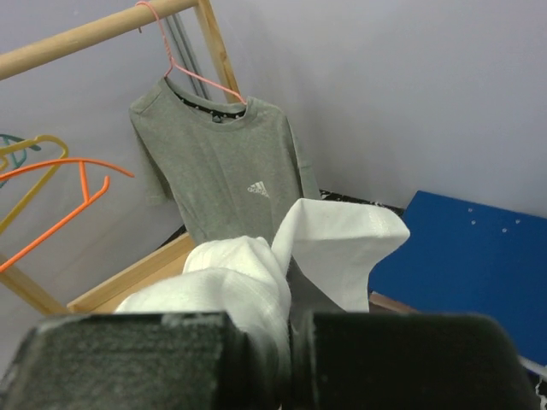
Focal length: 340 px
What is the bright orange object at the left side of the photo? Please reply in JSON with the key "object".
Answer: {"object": "clothes hanger"}
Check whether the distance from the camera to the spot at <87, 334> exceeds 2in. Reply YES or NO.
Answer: NO
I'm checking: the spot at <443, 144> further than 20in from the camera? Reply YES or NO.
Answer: YES
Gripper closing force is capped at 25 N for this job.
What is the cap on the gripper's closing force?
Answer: 25 N
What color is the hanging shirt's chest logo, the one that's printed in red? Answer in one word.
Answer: White
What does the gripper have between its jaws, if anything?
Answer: A white piece of fabric
